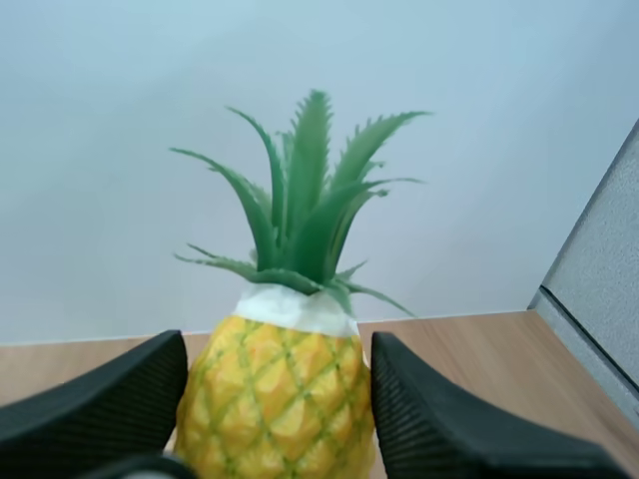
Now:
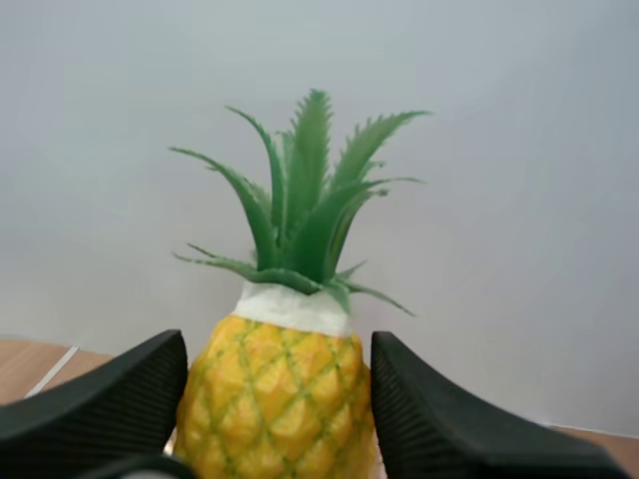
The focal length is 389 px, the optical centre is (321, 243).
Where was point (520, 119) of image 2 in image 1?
[275, 36]
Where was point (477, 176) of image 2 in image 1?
[251, 91]
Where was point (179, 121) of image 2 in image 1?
out of view
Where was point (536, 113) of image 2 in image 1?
[287, 31]
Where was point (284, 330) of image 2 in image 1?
moved
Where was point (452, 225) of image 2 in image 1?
[240, 141]
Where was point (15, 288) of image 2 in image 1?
out of view
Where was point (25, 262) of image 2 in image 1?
out of view
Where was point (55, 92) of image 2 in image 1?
out of view
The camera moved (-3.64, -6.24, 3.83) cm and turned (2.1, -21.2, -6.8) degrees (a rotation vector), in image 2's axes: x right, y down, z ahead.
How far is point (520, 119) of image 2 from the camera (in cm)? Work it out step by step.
Match in image 1: (275, 36)
Lens distortion: small
Without the rotation = (275, 36) rotated by (-2.1, 21.2, 6.8) degrees = (445, 51)
Shift in x = 445 - 520 = -75 px
Pixels from centre = 445 - 321 = 124 px
Depth = (focal length * move right - pixels from centre * move ahead) / shift = (389 * (-3.64) - 124 * 3.83) / (-75) = (-1415.96 - 474.92) / (-75) = -1890.88 / (-75) = 25.2 cm
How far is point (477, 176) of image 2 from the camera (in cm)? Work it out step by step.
Match in image 1: (251, 91)
Lens distortion: small
Without the rotation = (251, 91) rotated by (-2.1, 21.2, 6.8) degrees = (414, 107)
Shift in y = 107 - 176 = -69 px
Pixels from centre = 107 - 243 = -136 px
Depth = (focal length * move down - pixels from centre * move ahead) / shift = (389 * (-6.24) - (-136) * 3.83) / (-69) = (-2427.36 - (-520.88)) / (-69) = -1906.48 / (-69) = 27.6 cm
